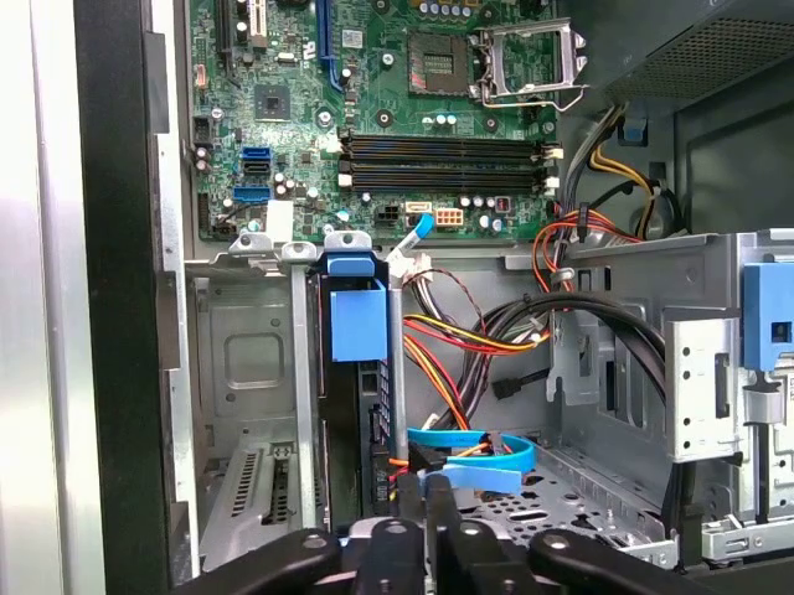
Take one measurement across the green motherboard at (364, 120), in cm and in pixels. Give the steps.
True size ≈ 24.0 cm
Opposite edges: (192, 120), (555, 120)
Apparent size = 555 - 192 = 363 px
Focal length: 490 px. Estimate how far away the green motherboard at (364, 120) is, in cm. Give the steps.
Distance from the camera = focal length · true size / apparent size = 490 · 24.0 / 363 = 32.4 cm
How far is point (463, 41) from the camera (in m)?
0.331
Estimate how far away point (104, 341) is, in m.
0.150
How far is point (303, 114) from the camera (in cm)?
31.1
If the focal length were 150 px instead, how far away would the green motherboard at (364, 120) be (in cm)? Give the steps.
Distance from the camera = focal length · true size / apparent size = 150 · 24.0 / 363 = 9.9 cm
